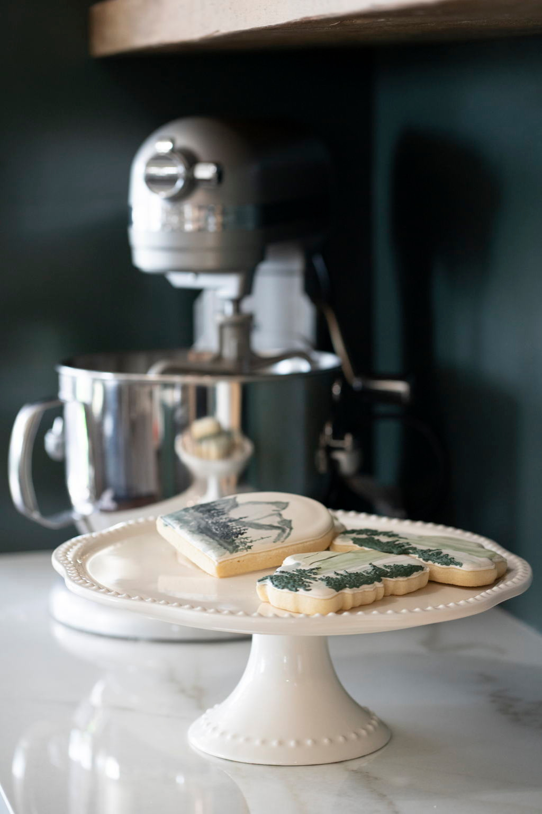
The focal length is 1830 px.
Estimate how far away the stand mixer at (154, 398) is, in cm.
127.3
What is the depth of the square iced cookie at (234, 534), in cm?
102.4
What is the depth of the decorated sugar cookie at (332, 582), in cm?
96.3
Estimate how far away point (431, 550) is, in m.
1.009
